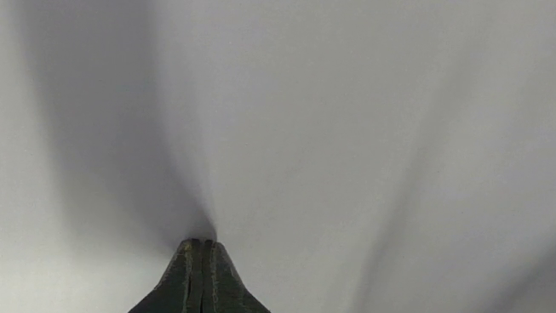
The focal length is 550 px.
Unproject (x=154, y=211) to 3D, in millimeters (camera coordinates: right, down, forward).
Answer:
(-31, 14, 137)

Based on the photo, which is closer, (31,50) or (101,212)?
(31,50)

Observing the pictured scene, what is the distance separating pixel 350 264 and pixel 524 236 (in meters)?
0.052

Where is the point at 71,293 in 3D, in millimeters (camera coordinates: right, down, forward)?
(-59, 39, 150)

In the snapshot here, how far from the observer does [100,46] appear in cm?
10.7

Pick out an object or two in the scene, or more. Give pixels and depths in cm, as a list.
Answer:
- top sheet (421, 65): 12.4 cm

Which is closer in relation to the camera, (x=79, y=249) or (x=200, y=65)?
(x=200, y=65)

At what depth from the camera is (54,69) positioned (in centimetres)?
10.8

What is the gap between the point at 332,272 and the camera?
166 mm

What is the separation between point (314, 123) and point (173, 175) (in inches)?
1.39

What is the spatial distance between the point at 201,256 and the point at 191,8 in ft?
0.184

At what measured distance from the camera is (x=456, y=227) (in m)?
0.164

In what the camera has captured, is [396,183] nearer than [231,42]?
No

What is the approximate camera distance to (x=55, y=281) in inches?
5.73

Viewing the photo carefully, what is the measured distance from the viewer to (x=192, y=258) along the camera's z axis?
0.125 metres

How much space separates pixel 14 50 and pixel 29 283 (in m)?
0.072

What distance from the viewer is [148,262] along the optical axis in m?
0.147

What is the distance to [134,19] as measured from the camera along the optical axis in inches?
4.12
